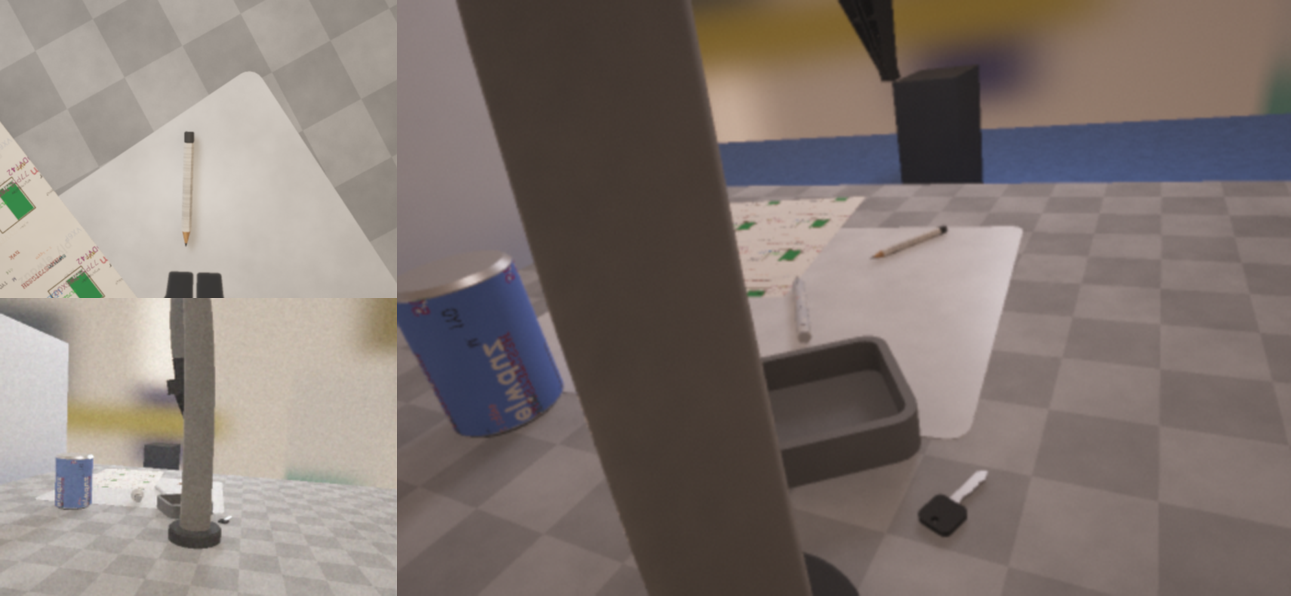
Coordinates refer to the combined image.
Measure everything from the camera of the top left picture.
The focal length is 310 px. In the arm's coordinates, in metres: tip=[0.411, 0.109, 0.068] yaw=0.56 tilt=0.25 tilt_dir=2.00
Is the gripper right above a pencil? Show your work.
Pencil: pixel (187, 184)
Where the gripper would land: (190, 196)
Offset right in the picture ≈ -0.003 m
Offset up in the picture ≈ 0.009 m
Picture right, in the arm's axes = (cos(yaw), sin(yaw)) = (cos(0.56), sin(0.56)) = (0.847, 0.531)
Picture up, in the arm's axes = (-sin(yaw), cos(yaw)) = (-0.531, 0.847)
Move = offset right * picture right + offset up * picture up = -0.003 * (0.847, 0.531) + 0.009 * (-0.531, 0.847) = (-0.007, 0.006) m
New position = tip + move = (0.411, 0.109) + (-0.007, 0.006) = (0.404, 0.115) m
Length of the move = sqrt((-0.007)^2 + 0.006^2) = 0.009 m
Lined up (within 0.02 m)? 0.009 < 0.02, so yes
